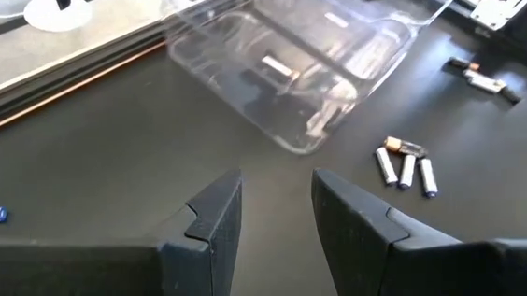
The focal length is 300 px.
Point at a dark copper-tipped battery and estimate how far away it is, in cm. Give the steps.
Pixel: (399, 146)
Endpoints: (384, 142), (426, 154)
Apparent size = √((426 - 384)² + (154 - 142)²) = 44 px
Actual size ≈ 5.1 cm
Distance = focal length · actual size / apparent size = 300 · 5.1 / 44 = 34.8 cm
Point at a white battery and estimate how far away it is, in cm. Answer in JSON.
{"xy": [407, 170], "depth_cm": 33.7}
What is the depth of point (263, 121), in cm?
35.2
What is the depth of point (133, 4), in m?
1.789
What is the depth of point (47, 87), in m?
0.315
